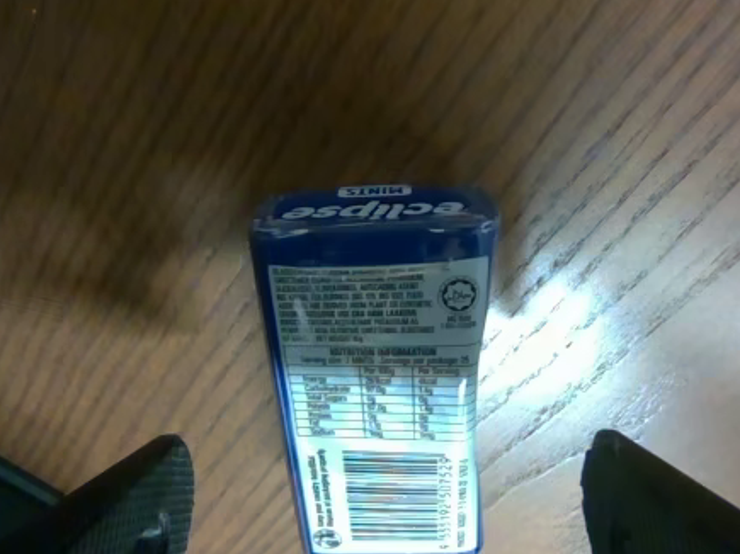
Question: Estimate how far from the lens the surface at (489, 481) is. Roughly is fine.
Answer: 14 cm

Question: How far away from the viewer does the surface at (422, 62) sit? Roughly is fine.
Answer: 9 cm

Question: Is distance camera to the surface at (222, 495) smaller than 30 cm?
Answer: yes

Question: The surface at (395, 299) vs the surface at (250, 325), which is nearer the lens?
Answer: the surface at (395, 299)

